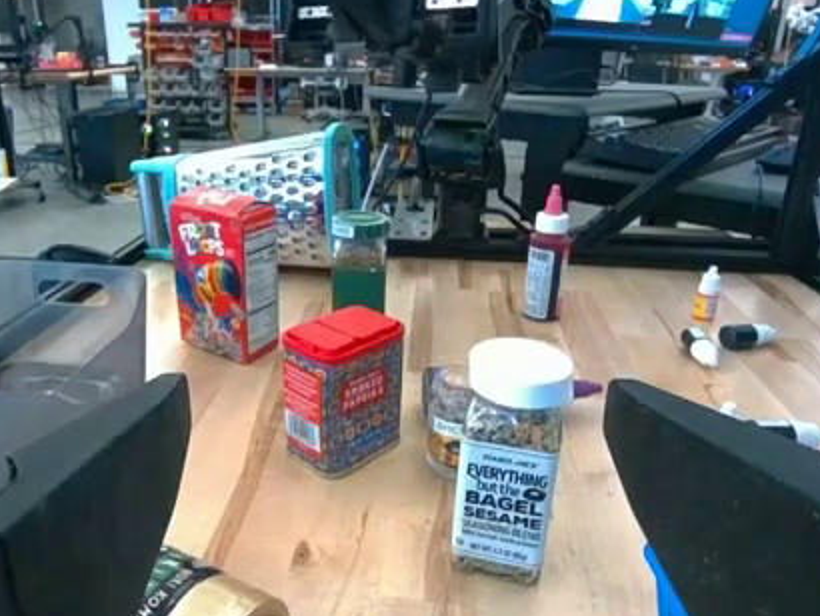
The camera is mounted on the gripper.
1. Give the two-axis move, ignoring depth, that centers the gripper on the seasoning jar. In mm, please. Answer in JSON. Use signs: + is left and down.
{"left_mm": -71, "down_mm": 123}
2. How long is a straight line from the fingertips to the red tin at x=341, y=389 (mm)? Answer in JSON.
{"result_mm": 274}
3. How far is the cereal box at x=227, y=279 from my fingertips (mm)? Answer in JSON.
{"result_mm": 422}
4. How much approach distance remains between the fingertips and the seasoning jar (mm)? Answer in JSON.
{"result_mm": 163}
